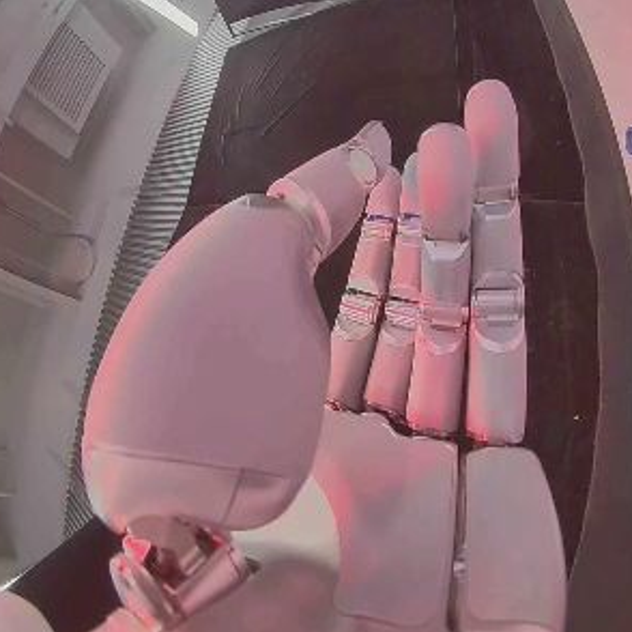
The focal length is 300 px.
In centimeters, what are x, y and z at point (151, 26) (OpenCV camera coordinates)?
(-133.9, -179.3, 159.9)

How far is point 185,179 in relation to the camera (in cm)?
118.4

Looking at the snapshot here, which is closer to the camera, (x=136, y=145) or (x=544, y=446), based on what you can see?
(x=544, y=446)

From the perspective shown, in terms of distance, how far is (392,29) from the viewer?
2.649 feet

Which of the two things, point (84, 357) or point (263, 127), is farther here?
point (84, 357)

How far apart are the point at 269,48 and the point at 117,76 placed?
1.362 meters

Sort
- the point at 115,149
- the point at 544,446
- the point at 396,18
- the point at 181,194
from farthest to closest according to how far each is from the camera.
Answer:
the point at 115,149 → the point at 181,194 → the point at 396,18 → the point at 544,446

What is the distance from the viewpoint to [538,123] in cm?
60.6

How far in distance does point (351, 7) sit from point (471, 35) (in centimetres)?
51.5

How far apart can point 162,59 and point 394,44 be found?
1.703 metres

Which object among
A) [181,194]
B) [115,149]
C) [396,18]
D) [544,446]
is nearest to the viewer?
[544,446]

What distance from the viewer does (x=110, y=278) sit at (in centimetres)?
139.9

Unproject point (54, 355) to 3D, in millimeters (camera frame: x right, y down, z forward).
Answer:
(-1585, 283, 1376)

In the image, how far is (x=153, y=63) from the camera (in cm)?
153.6

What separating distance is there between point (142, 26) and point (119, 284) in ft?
5.610

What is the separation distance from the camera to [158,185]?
1.288 m

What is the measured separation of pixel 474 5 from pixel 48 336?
2500 mm

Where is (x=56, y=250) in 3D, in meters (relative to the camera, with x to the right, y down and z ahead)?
(-1.640, -0.246, 1.388)

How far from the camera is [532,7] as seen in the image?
596 millimetres

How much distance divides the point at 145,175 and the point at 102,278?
0.551m

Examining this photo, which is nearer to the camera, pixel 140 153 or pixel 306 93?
pixel 306 93

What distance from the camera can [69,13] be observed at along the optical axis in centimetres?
101.7

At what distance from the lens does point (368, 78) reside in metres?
0.825
